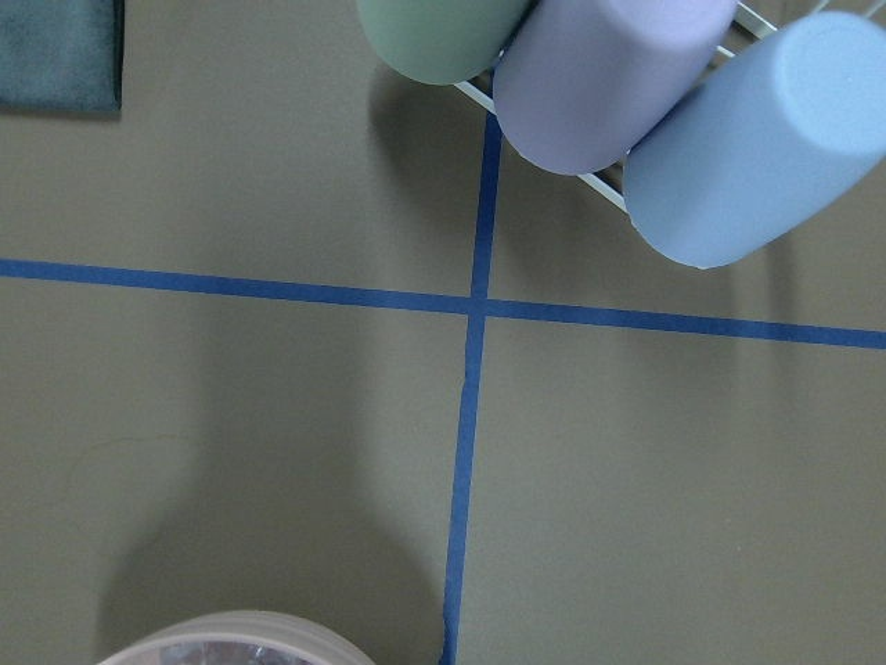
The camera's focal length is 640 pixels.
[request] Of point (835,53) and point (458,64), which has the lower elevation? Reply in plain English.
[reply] The one that's lower is point (458,64).
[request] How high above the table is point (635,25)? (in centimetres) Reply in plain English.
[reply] Relative to the table, the height of point (635,25) is 15.6 centimetres.
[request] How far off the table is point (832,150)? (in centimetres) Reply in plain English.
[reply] Point (832,150) is 16.1 centimetres above the table.
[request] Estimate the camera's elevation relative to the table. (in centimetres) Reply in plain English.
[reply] The camera is 37.0 centimetres above the table.
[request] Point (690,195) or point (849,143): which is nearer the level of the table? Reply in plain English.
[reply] The one that's lower is point (690,195).
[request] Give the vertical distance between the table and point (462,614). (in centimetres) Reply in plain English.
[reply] Relative to the table, the height of point (462,614) is 0.0 centimetres.
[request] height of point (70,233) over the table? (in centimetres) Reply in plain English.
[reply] Measured up from the table, point (70,233) is at 0.0 centimetres.
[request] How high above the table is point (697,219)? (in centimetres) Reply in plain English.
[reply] Point (697,219) is 10.2 centimetres above the table.
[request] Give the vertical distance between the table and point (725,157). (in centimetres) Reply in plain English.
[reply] Measured up from the table, point (725,157) is at 13.2 centimetres.
